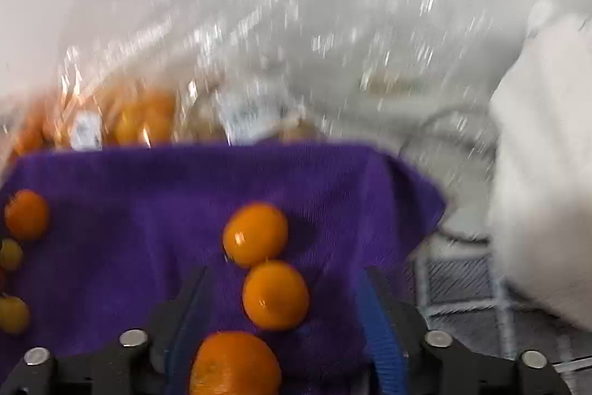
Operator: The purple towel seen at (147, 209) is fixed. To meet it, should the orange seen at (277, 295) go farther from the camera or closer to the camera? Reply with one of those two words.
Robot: farther
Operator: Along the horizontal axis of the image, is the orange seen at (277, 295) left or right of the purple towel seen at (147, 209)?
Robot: right
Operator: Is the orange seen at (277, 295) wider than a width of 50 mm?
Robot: no
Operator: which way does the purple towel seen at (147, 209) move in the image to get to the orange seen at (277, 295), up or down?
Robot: down
